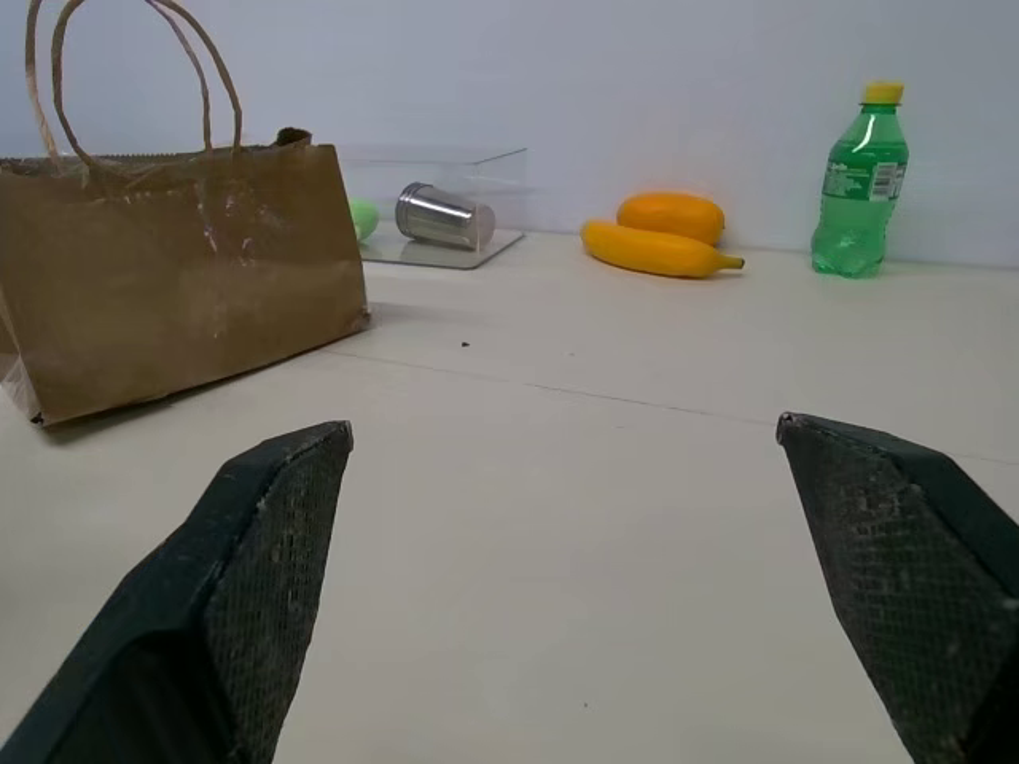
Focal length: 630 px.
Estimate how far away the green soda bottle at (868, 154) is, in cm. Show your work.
True span ≈ 15.9 cm
Edge pixels: (845, 275), (883, 83)
Span in the image = sqrt((883 - 845)^2 + (275 - 83)^2) = 196 px
Distance from the camera = focal length * true span / span in the image = 630 * 15.9 / 196 = 51.1 cm
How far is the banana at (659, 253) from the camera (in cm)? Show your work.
True span ≈ 15.2 cm
Edge pixels: (581, 238), (736, 268)
Span in the image = sqrt((736 - 581)^2 + (268 - 238)^2) = 158 px
Distance from the camera = focal length * true span / span in the image = 630 * 15.2 / 158 = 60.6 cm
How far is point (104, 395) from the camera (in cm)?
31.7
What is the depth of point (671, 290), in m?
0.534
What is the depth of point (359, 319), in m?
0.436
